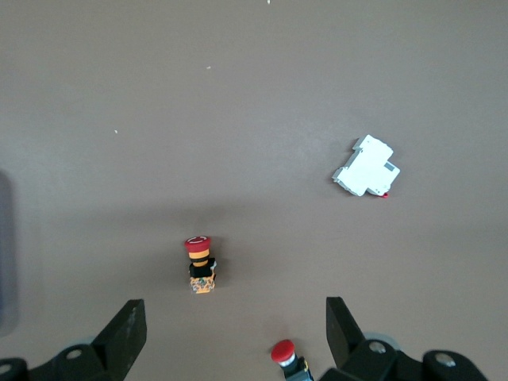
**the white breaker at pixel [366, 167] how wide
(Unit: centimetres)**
6.7 centimetres

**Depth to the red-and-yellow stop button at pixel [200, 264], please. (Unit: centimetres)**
43.9 centimetres

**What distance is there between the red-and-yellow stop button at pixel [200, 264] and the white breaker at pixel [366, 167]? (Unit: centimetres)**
26.9 centimetres

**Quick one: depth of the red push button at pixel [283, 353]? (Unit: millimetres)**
446 millimetres

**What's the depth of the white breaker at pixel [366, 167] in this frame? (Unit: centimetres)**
41.9 centimetres

